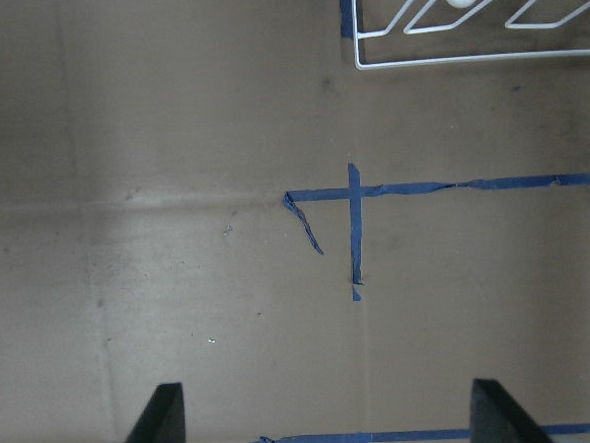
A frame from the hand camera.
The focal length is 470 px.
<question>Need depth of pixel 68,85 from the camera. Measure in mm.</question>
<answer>~419 mm</answer>
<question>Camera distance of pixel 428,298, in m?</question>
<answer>~0.441 m</answer>
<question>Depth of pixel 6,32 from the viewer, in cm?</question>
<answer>~41.4 cm</answer>
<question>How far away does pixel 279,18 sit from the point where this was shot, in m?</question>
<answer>~0.409 m</answer>
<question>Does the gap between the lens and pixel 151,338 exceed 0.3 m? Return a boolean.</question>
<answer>true</answer>
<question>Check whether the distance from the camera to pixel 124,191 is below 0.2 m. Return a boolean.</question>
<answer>false</answer>
